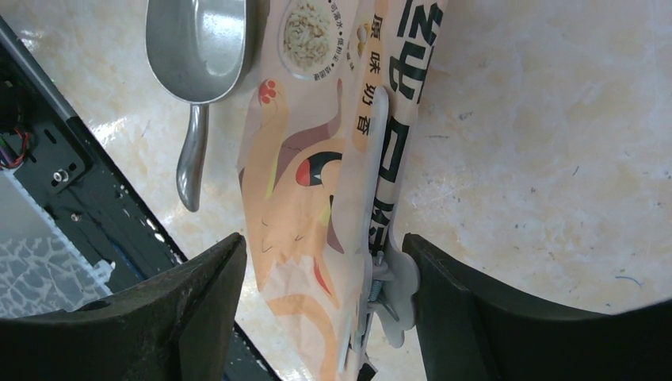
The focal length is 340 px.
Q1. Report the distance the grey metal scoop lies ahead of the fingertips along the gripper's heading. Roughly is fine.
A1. 19 centimetres in the pointing direction.

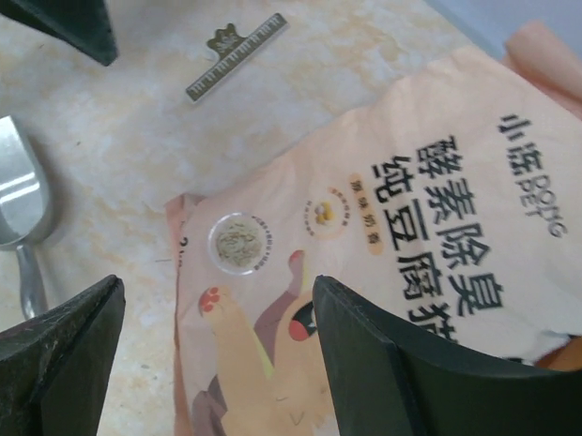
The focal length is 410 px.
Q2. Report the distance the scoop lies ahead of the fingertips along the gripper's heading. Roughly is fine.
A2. 19 centimetres in the pointing direction.

